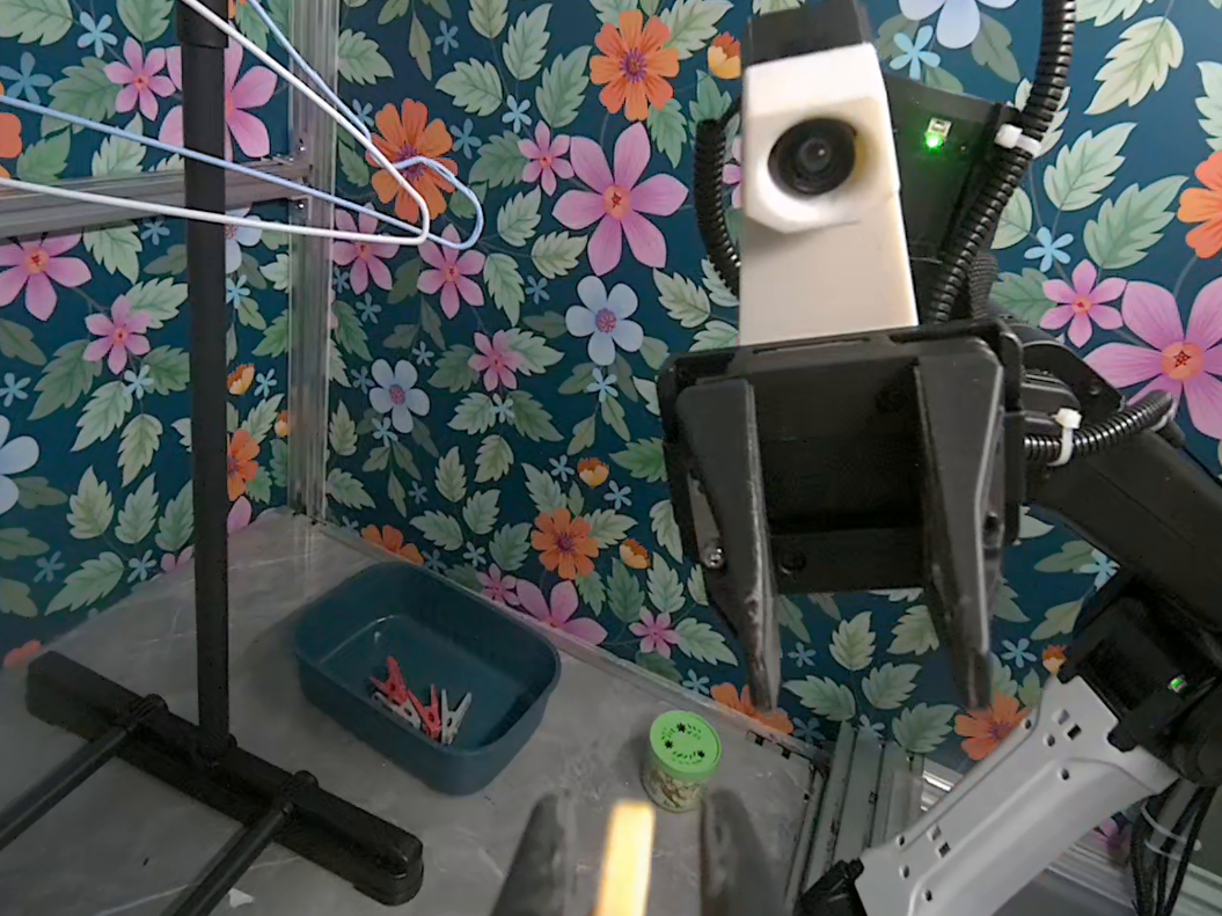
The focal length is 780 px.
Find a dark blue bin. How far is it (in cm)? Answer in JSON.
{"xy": [400, 613], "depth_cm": 85.9}
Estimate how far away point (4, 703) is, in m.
0.680
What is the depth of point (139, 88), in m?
0.673
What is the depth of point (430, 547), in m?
1.017
